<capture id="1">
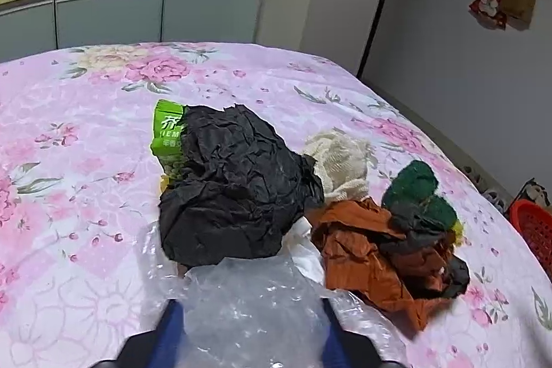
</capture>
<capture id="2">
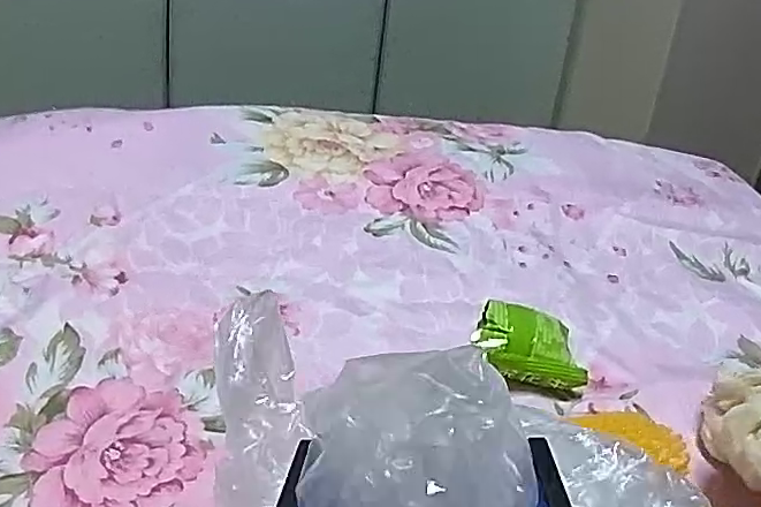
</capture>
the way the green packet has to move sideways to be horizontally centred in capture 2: left.
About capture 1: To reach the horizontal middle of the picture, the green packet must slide right.
